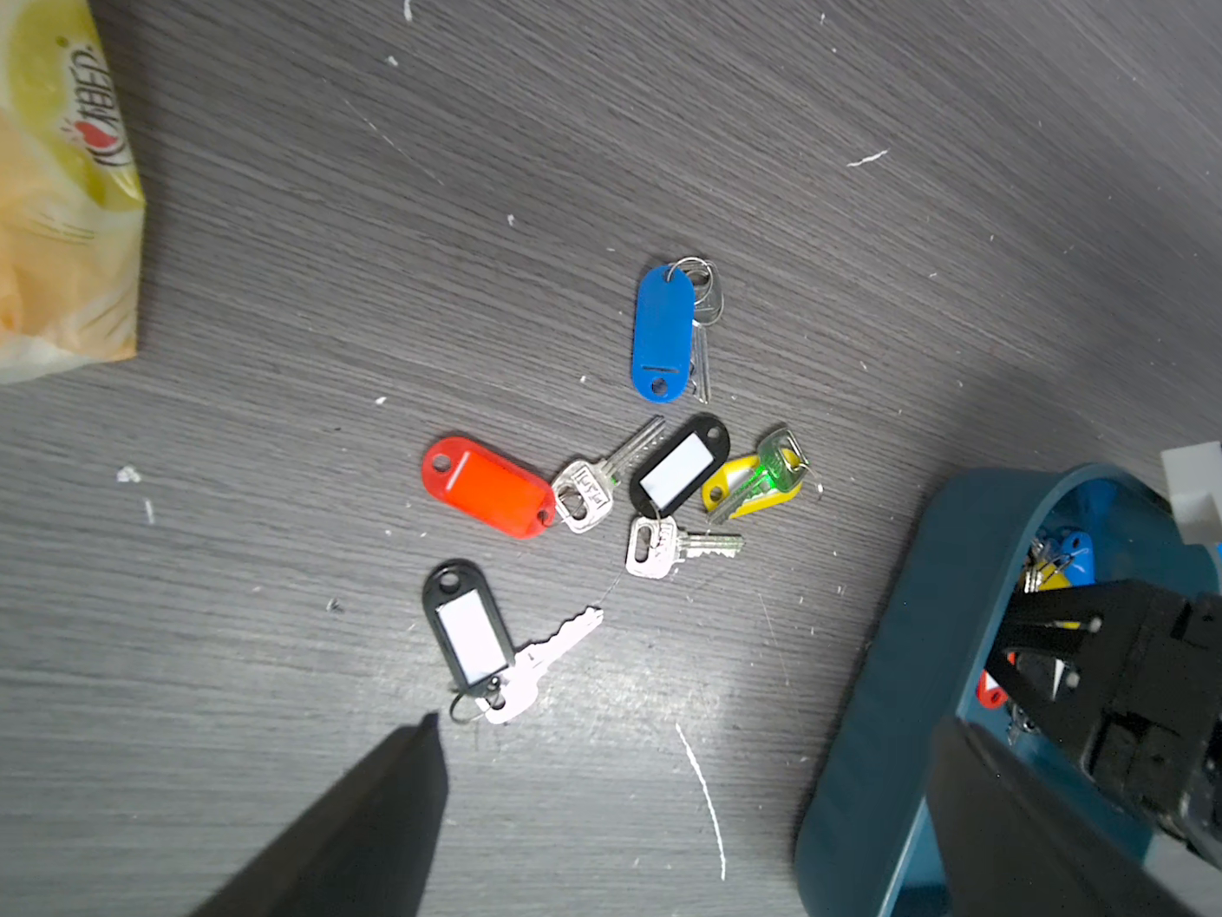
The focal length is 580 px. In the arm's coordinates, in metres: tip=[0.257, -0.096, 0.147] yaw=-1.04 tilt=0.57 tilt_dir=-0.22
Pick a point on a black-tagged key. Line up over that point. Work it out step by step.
Black-tagged key: pixel (464, 620)
Going straight down, the gripper lands at: (529, 555)
Gap right in the image ≈ -0.024 m
Gap up in the image ≈ -0.019 m
Image right, in the arm's axes = (cos(yaw), sin(yaw)) = (cos(-1.04), sin(-1.04)) = (0.506, -0.862)
Image up, in the arm's axes = (-sin(yaw), cos(yaw)) = (0.862, 0.506)
Move = gap right * image right + gap up * image up = -0.024 * (0.506, -0.862) + (-0.019) * (0.862, 0.506) = (-0.029, 0.011) m
Goal = tip + move = (0.257, -0.096) + (-0.029, 0.011) = (0.228, -0.085) m
Distance to move = sqrt((-0.029)^2 + 0.011^2) = 0.031 m
Lined up already (within 0.02 m)? 0.031 >= 0.02, so no
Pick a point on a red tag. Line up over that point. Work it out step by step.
Red tag: pixel (491, 486)
Going straight down, the gripper lands at: (529, 555)
Gap right in the image ≈ -0.014 m
Gap up in the image ≈ 0.026 m
Image right, in the arm's axes = (cos(yaw), sin(yaw)) = (cos(-1.04), sin(-1.04)) = (0.506, -0.862)
Image up, in the arm's axes = (-sin(yaw), cos(yaw)) = (0.862, 0.506)
Move = gap right * image right + gap up * image up = -0.014 * (0.506, -0.862) + 0.026 * (0.862, 0.506) = (0.015, 0.025) m
Goal = tip + move = (0.257, -0.096) + (0.015, 0.025) = (0.272, -0.071) m
Distance to move = sqrt(0.015^2 + 0.025^2) = 0.029 m
Lined up already (within 0.02 m)? 0.029 >= 0.02, so no
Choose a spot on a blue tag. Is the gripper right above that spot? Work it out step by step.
Blue tag: pixel (662, 331)
Going straight down, the gripper lands at: (529, 555)
Gap right in the image ≈ 0.050 m
Gap up in the image ≈ 0.079 m
Image right, in the arm's axes = (cos(yaw), sin(yaw)) = (cos(-1.04), sin(-1.04)) = (0.506, -0.862)
Image up, in the arm's axes = (-sin(yaw), cos(yaw)) = (0.862, 0.506)
Move = gap right * image right + gap up * image up = 0.050 * (0.506, -0.862) + 0.079 * (0.862, 0.506) = (0.093, -0.003) m
Goal = tip + move = (0.257, -0.096) + (0.093, -0.003) = (0.350, -0.099) m
Distance to move = sqrt(0.093^2 + (-0.003)^2) = 0.093 m
Lined up (within 0.02 m)? 0.093 >= 0.02, so no
